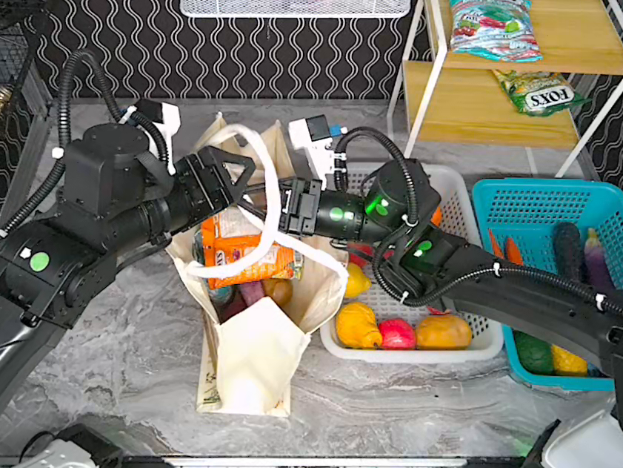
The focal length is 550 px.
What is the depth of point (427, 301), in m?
0.610
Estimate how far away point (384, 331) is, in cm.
83.9
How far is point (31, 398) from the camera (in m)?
0.843
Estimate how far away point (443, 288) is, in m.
0.579
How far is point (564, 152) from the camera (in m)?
0.950
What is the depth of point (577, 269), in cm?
94.2
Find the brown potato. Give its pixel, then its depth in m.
(281, 289), 0.856 m
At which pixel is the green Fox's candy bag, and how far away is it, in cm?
(538, 93), 97.8 cm
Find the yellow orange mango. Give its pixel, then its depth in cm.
(433, 331), 84.3 cm
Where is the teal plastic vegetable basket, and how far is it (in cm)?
(516, 219), 101.1 cm
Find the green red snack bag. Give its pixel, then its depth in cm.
(495, 26), 81.9 cm
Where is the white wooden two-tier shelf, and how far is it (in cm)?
(513, 104), 99.3 cm
